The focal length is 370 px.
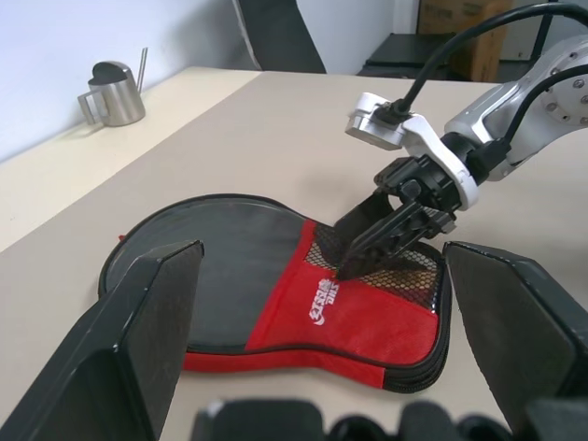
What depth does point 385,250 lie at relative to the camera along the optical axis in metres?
0.284

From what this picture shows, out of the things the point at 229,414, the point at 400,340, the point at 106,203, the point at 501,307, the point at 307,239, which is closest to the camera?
the point at 229,414

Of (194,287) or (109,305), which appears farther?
(194,287)

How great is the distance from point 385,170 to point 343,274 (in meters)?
0.090

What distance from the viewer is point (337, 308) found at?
0.283 m

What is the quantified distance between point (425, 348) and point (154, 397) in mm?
225

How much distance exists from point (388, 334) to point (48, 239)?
40.1 cm

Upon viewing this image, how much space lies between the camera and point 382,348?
253mm

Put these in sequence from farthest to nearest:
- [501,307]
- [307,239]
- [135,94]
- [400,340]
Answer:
[135,94] → [307,239] → [400,340] → [501,307]

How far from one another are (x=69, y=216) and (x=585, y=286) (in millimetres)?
549

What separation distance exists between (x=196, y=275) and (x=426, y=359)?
203 millimetres

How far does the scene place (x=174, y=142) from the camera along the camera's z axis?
612 millimetres

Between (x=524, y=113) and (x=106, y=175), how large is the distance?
1.749ft

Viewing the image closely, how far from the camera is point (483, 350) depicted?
83mm

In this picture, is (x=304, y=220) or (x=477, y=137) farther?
(x=304, y=220)

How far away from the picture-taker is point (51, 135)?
717 mm

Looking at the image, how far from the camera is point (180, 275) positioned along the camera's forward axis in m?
0.085

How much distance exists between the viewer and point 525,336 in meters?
0.069

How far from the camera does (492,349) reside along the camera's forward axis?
7.9 cm

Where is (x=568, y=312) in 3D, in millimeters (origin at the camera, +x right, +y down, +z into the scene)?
(48, 16, 63)

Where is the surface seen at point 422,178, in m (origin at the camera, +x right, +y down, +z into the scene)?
(0.092, -0.030, 0.262)

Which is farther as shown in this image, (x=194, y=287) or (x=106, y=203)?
(x=106, y=203)

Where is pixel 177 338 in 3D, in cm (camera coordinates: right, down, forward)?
(-2.6, 2.6, 8.1)
